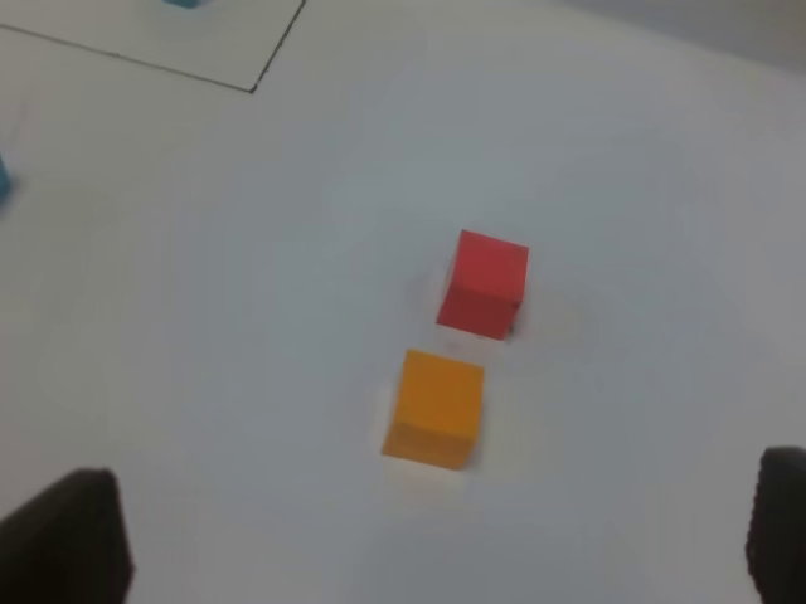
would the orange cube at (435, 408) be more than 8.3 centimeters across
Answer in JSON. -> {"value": false}
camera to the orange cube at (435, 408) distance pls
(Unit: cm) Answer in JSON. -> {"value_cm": 35.6}
